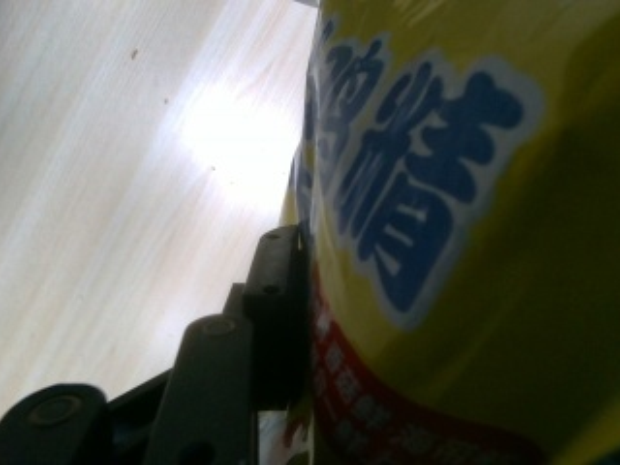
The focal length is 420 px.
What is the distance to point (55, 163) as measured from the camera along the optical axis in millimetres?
196

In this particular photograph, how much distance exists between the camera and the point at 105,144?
0.216 meters

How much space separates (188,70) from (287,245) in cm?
17.9

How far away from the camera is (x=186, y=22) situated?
0.735 feet

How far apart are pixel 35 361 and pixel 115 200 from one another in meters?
0.102

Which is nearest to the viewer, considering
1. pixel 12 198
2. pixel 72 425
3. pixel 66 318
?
pixel 72 425

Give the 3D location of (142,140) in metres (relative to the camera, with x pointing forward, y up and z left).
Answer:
(0.235, 0.052, 0.094)

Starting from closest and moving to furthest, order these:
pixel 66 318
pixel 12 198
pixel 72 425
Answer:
pixel 72 425
pixel 12 198
pixel 66 318

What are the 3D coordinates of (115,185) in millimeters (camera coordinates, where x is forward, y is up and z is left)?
(232, 26, 108)

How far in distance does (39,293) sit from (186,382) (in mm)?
200

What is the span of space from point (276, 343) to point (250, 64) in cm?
24.4

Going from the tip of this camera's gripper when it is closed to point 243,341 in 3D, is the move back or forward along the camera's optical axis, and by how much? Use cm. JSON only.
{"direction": "back", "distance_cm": 3.8}

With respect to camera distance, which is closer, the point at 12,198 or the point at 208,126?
the point at 12,198

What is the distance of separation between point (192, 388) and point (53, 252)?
194 mm

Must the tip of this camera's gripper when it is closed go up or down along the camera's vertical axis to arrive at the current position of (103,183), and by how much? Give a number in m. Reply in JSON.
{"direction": "up", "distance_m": 0.033}

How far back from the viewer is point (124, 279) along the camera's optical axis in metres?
0.267

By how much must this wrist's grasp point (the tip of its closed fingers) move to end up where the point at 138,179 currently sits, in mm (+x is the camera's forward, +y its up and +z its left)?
(132, 37, 108)

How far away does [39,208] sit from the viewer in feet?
0.655

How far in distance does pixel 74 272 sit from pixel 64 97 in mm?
98

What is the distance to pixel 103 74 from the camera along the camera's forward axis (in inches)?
7.71

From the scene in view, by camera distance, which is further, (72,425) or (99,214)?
(99,214)

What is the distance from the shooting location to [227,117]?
0.285m

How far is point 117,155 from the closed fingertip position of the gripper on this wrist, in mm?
167

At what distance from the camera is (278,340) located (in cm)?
8.6

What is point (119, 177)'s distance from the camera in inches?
9.17

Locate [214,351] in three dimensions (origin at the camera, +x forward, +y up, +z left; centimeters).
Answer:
(7.2, -2.0, 1.6)
